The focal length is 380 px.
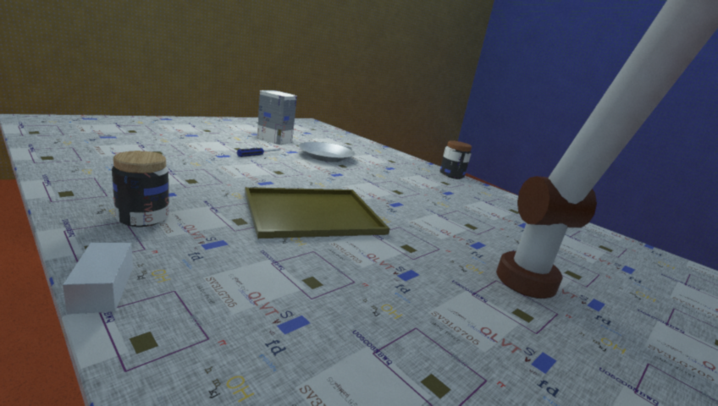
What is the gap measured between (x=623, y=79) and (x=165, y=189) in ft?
2.12

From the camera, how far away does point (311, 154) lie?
3.554ft

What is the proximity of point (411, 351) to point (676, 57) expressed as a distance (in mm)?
430

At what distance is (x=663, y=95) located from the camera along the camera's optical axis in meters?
0.44

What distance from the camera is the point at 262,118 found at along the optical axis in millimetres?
1199

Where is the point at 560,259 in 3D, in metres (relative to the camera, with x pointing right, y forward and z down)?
(0.390, 0.736, 0.109)

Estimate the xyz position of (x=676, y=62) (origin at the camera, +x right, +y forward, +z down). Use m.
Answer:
(0.341, 0.408, -0.152)

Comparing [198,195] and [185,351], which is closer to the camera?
[185,351]

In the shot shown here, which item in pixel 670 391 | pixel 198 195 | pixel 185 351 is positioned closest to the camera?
pixel 185 351

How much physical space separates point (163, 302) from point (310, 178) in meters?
0.54

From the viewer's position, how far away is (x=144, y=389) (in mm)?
335

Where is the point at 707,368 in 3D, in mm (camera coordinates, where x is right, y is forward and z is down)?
(452, 493, 215)

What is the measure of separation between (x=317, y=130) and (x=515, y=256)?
3.424ft

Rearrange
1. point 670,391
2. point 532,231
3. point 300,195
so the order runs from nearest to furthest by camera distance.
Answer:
point 670,391
point 532,231
point 300,195

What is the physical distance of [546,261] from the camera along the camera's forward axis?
58.1 centimetres

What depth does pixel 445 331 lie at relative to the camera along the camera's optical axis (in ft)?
1.56

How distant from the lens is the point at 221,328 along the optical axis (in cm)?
41.8

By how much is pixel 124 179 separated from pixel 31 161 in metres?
0.38

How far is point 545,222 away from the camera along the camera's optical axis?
21.79 inches

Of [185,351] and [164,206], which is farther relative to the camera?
[164,206]

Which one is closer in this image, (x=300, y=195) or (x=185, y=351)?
(x=185, y=351)

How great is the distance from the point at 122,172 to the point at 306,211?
1.029ft

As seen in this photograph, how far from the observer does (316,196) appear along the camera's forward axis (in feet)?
2.71
